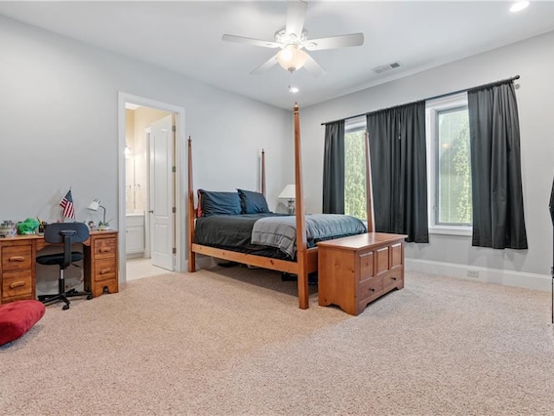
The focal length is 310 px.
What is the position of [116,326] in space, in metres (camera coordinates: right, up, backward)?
(-1.29, -0.96, -2.44)

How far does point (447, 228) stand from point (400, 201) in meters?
0.68

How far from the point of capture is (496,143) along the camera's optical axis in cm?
358

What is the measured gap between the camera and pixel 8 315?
2.14 meters

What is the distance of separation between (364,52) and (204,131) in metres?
2.48

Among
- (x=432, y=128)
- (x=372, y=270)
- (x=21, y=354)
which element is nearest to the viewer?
(x=21, y=354)

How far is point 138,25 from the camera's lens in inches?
123

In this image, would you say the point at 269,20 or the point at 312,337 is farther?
the point at 269,20

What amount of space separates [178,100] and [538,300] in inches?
191

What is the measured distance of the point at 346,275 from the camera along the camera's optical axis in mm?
2721

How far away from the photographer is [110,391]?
5.25ft

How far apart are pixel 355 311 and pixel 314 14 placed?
2785 millimetres

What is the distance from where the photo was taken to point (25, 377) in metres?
1.72

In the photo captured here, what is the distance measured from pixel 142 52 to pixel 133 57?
223mm

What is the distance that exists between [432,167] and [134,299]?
4120 mm

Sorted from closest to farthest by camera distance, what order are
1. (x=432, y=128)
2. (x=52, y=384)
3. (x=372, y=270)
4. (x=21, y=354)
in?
(x=52, y=384)
(x=21, y=354)
(x=372, y=270)
(x=432, y=128)

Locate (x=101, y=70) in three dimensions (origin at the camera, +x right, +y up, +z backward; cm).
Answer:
(-208, 163, -359)

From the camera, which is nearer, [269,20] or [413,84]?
[269,20]

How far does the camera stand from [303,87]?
4.87 metres

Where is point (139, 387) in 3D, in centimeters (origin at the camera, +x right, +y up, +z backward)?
(-74, -97, -164)

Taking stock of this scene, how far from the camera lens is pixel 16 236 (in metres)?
2.81

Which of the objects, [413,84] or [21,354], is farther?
[413,84]

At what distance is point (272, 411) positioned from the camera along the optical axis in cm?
145
